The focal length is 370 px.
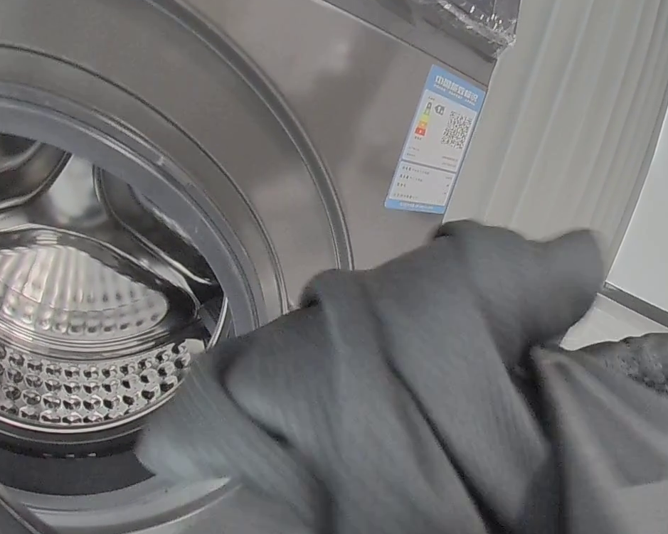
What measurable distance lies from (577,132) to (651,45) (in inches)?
29.53

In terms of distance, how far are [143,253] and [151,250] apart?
1.2cm

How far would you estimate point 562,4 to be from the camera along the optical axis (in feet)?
2.353

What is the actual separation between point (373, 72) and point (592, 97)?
4.158 feet

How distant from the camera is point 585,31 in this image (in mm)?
812

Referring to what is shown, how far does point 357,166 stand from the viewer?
24.0cm

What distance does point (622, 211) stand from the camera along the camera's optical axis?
1.646 meters

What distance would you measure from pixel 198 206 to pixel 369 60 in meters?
0.133

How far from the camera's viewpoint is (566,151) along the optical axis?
107.1 cm

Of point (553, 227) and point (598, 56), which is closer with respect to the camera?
point (598, 56)

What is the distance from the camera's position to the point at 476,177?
3.060 feet

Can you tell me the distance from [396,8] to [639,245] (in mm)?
2386

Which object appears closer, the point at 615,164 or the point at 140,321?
the point at 140,321

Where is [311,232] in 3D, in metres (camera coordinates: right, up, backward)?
(-0.016, 0.023, -0.256)

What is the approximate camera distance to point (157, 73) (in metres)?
0.171

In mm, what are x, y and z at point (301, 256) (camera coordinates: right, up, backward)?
(-22, 7, -264)

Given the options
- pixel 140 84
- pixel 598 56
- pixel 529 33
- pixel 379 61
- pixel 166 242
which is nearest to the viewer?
pixel 140 84

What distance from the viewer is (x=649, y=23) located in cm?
94.5

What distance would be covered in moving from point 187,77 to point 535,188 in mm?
1180

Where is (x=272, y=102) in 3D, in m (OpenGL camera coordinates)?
(-0.038, 0.089, -0.198)

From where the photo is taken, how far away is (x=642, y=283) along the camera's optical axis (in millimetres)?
1784

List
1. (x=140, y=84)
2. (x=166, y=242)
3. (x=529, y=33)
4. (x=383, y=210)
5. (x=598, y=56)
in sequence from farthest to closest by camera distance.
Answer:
(x=598, y=56)
(x=529, y=33)
(x=166, y=242)
(x=383, y=210)
(x=140, y=84)

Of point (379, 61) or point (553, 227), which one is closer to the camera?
point (379, 61)
